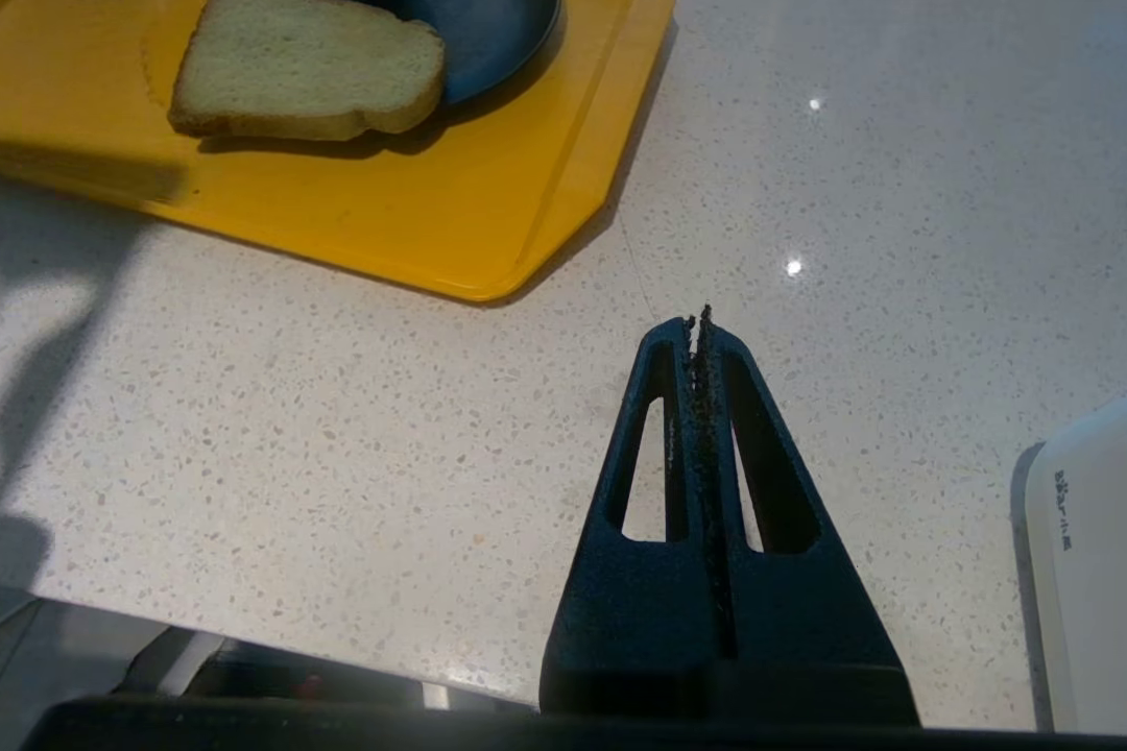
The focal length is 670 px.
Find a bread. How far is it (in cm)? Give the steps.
Position in the image: (305, 69)
Endpoints: (181, 65), (443, 73)
Size in pixels = sqrt((443 - 181)**2 + (73 - 65)**2) = 262 px
True size ~ 12.9 cm
Distance from the camera = focal length * true size / size in pixels = 670 * 12.9 / 262 = 33.0 cm
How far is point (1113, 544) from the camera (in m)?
0.253
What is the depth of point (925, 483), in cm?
31.6
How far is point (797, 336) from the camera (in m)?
0.338
